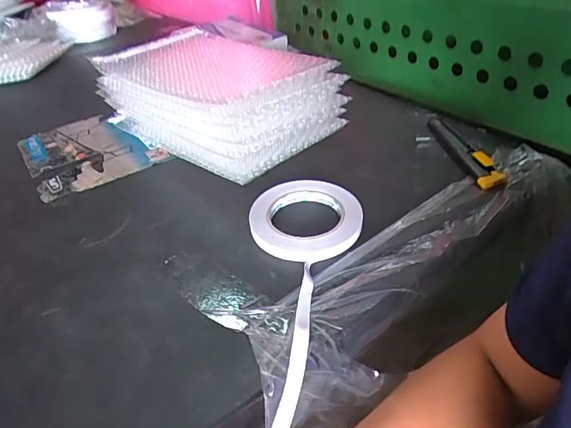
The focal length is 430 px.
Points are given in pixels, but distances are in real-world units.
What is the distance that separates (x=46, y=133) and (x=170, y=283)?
1.366 feet

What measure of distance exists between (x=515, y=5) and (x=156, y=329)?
701 millimetres

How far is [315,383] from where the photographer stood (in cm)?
33.4

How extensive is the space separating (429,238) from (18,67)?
81.4 centimetres

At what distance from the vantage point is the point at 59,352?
34.8cm

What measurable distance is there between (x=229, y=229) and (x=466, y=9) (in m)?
0.586

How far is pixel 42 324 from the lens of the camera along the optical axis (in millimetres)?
371

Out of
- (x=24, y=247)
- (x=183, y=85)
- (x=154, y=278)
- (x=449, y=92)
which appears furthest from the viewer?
(x=449, y=92)

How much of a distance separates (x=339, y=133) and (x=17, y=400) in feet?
1.531

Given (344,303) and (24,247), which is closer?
(344,303)

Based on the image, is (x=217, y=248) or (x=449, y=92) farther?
(x=449, y=92)

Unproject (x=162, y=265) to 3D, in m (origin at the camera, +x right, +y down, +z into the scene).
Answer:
(-0.119, 0.051, 0.423)

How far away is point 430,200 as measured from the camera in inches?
18.48

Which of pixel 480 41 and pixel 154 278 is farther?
pixel 480 41

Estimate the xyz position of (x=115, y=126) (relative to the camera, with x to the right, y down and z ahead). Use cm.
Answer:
(-25.9, -13.5, 66.5)

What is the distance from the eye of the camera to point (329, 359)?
33.8 centimetres

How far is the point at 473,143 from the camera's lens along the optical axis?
581mm

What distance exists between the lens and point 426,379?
1.055 ft

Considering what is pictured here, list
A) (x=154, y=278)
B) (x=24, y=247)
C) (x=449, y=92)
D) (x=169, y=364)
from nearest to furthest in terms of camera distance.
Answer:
(x=169, y=364) → (x=154, y=278) → (x=24, y=247) → (x=449, y=92)

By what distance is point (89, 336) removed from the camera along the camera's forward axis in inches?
14.11

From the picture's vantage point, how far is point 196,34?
0.694 meters

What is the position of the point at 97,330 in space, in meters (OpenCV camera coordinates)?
(-0.157, 0.098, 0.364)

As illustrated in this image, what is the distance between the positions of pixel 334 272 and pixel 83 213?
0.981 ft
